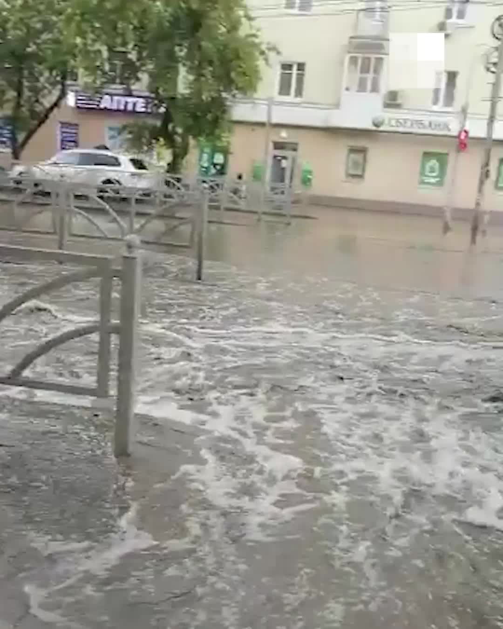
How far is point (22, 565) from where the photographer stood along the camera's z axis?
3.39 m

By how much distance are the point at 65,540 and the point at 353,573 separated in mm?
1149

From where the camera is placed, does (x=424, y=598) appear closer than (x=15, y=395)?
Yes

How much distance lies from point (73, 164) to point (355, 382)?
18331 millimetres

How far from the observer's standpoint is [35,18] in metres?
23.3

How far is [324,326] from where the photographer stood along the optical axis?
8.18 m

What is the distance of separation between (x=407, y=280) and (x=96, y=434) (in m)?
7.83

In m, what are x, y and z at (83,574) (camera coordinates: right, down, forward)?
(-0.63, 0.97, 3.36)

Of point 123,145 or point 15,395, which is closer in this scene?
point 15,395

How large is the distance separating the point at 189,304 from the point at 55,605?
574cm

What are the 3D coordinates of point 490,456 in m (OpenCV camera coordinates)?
(1.33, 0.79, 5.03)

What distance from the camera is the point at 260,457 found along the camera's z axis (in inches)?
184

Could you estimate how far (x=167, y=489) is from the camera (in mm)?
4164

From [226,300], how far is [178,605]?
605cm

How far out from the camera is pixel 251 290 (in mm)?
9930

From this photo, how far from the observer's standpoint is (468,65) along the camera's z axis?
98.5 ft

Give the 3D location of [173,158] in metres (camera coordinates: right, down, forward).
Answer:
(-1.98, -3.96, 22.89)

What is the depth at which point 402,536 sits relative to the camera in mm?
3865

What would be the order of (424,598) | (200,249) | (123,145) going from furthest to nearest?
(123,145) > (200,249) > (424,598)

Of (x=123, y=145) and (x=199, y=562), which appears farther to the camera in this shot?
(x=123, y=145)

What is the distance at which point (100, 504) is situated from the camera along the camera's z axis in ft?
12.9

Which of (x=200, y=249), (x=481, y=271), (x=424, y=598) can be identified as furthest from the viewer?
(x=481, y=271)

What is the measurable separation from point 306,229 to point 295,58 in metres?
13.0
